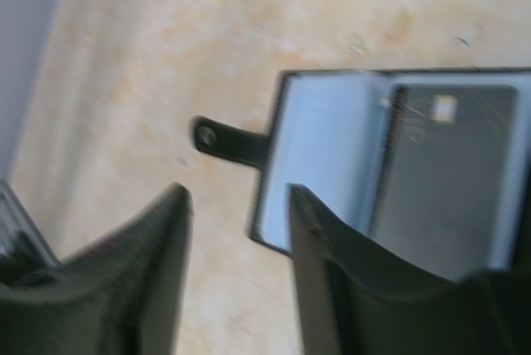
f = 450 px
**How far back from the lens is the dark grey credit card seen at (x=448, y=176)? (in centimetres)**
about 18.2 centimetres

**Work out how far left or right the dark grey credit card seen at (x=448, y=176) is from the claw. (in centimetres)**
8.4 centimetres to the right

